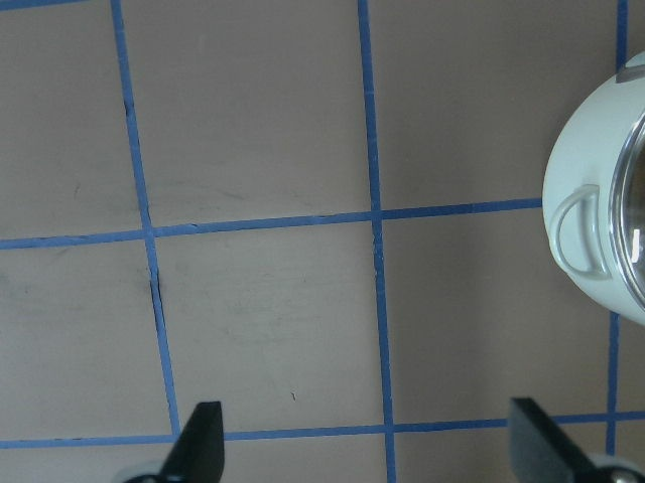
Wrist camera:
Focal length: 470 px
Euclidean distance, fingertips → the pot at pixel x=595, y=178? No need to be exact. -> 0.29 m
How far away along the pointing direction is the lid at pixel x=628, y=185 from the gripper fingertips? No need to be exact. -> 0.18 m
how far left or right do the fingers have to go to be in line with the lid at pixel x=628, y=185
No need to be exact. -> right: 0.20 m
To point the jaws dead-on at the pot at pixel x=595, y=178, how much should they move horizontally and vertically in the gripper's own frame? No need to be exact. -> right: 0.19 m, up: 0.09 m
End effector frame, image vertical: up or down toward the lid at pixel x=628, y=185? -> up
